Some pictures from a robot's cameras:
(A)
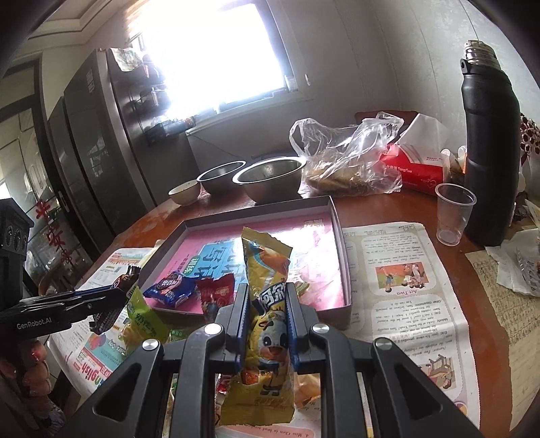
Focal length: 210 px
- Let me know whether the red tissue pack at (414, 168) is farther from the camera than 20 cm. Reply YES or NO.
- YES.
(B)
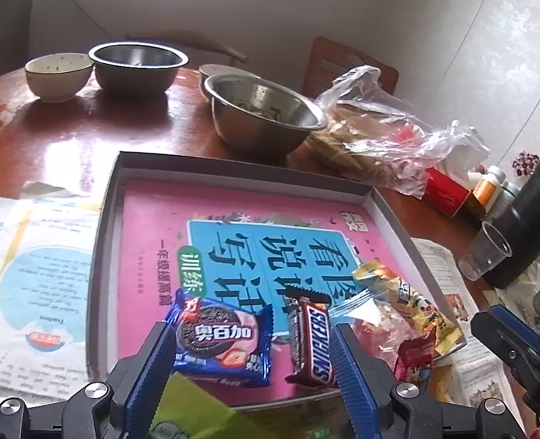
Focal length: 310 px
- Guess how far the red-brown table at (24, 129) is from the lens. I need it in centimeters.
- 30.1 cm.
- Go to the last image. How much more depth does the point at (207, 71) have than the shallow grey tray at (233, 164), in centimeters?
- 15.4 cm.
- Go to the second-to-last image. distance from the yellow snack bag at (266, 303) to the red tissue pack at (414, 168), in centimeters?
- 41.1 cm.
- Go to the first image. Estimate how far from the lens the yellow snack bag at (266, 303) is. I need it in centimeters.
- 9.9 cm.
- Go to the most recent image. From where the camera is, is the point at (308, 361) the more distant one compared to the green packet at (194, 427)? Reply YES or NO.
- YES.
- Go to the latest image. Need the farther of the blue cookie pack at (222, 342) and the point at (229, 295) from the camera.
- The point at (229, 295).
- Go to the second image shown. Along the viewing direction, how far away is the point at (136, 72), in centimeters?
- 38.6 cm.
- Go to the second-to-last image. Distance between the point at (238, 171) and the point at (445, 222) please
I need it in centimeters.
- 53.2 cm.
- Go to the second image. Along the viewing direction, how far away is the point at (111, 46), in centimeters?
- 43.8 cm.
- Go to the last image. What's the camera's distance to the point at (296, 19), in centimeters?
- 114.9 cm.
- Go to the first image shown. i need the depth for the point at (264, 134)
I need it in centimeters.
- 127.9 cm.
